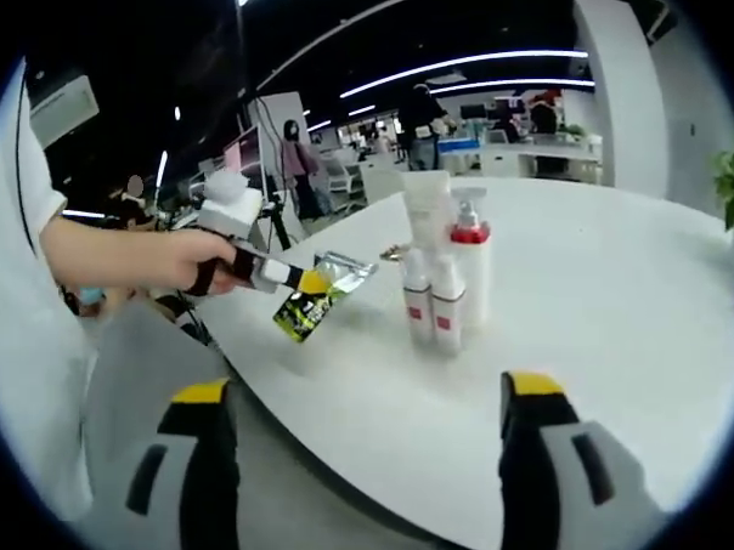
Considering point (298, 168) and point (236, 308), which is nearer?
point (236, 308)

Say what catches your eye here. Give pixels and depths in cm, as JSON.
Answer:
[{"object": "red collar", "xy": [470, 234], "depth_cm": 23.0}, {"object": "tall white tube", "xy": [428, 214], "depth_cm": 25.7}]

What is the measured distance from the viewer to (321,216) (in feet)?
11.525

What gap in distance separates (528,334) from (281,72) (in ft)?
15.521

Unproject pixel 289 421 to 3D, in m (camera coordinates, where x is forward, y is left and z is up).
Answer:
(0.230, 0.081, -0.157)

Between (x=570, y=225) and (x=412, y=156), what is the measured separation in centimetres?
209.1

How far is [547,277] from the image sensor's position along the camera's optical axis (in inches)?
12.94

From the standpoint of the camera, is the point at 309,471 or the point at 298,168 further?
the point at 298,168

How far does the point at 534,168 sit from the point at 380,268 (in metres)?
2.718

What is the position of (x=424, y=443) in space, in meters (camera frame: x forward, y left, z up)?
(0.183, -0.050, -0.148)

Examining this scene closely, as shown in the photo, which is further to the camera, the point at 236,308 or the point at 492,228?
the point at 492,228

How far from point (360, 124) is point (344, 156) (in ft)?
5.607

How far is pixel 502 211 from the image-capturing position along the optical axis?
1.995ft

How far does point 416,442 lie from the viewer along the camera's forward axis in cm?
18.7

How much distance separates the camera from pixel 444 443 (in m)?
0.178

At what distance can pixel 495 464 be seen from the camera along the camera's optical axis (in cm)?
14.5

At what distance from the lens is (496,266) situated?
1.295 feet

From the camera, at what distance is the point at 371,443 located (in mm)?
195
